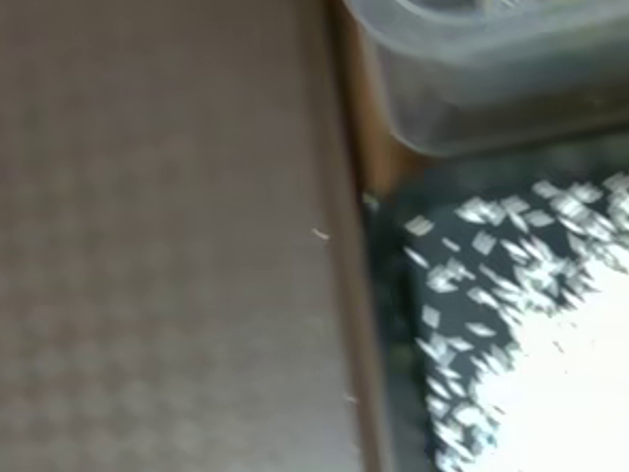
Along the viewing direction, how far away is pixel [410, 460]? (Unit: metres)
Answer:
around 0.231m
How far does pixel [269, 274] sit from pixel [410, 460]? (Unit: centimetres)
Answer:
around 8.1cm
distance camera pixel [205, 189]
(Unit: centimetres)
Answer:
around 25.7cm
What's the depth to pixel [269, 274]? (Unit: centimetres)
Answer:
around 25.0cm
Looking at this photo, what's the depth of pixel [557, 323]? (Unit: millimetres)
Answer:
around 227mm
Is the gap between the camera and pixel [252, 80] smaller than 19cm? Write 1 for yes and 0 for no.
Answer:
0
